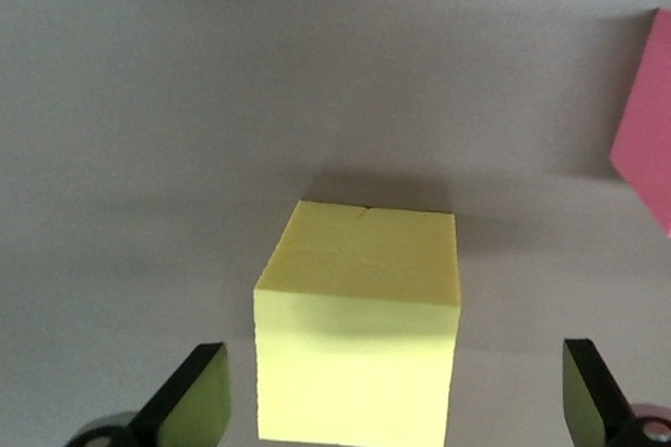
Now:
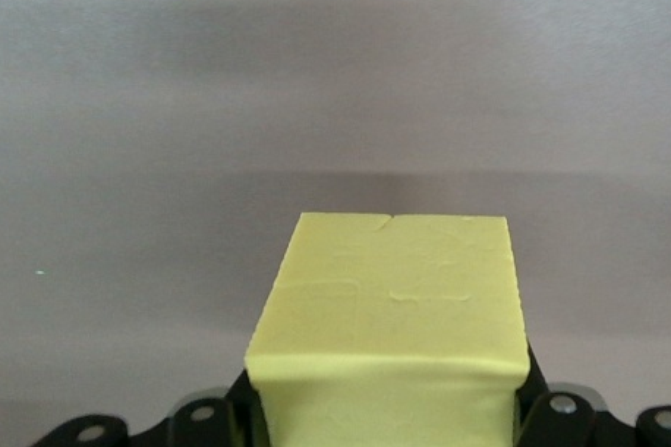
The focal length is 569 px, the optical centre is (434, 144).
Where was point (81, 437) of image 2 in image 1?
on the gripper
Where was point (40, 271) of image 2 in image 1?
out of view
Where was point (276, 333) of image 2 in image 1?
moved
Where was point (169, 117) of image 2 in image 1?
out of view
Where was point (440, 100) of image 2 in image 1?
out of view
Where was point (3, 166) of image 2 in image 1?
out of view
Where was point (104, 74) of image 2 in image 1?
out of view
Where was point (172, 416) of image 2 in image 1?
on the gripper
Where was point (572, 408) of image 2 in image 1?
on the gripper
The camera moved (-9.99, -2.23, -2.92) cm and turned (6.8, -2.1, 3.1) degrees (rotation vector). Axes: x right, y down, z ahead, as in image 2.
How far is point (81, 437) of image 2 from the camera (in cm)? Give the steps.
Same point in image 1: it moves with the camera, so can't triangulate
Depth ≈ 10.2 cm
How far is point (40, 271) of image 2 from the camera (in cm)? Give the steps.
Same point in image 1: out of view, so can't triangulate
Depth ≈ 24.9 cm
